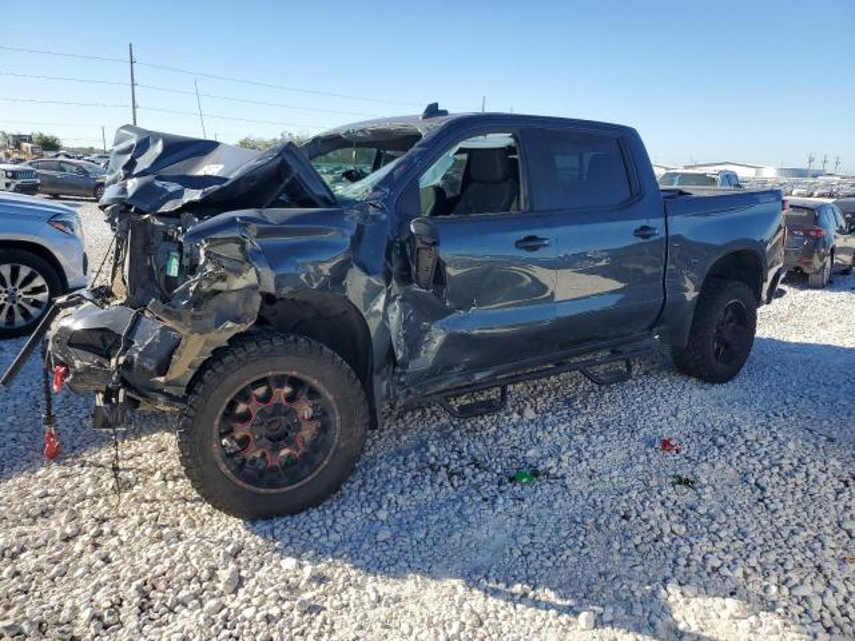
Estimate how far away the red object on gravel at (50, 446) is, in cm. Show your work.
Edge pixels: (52, 428), (49, 460)
Actual size ≈ 17.4 cm
Apparent size = √((52 − 49)² + (460 − 428)²) = 32 px
Focal length ≈ 630 px
Distance = focal length × actual size ÷ apparent size = 630 × 17.4 ÷ 32 = 342.6 cm
